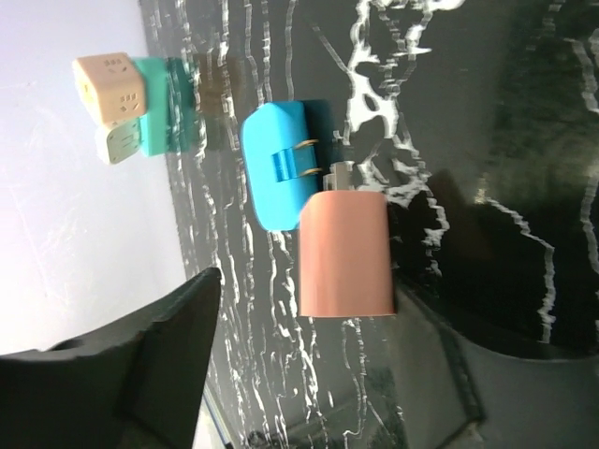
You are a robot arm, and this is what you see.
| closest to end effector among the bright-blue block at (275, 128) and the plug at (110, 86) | the bright-blue block |
